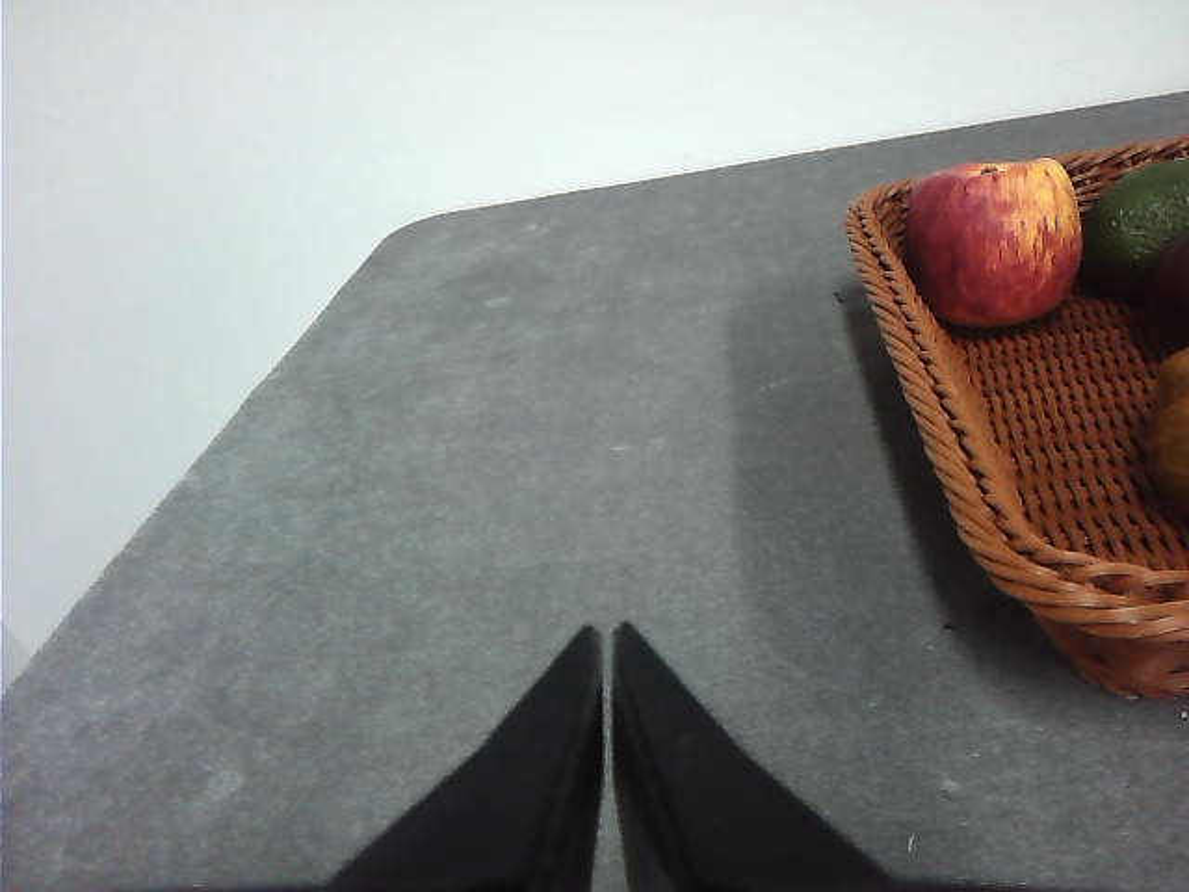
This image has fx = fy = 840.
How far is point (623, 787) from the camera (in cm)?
11.6
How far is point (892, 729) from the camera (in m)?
0.24
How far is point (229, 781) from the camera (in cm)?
26.5
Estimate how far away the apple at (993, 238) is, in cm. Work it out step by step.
Actual size ≈ 6.6 cm
Edge pixels: (988, 164), (999, 323)
Size in the image = √((999 - 988)² + (323 - 164)²) = 159 px
Distance from the camera = focal length × actual size / size in the image = 840 × 6.6 / 159 = 34.9 cm
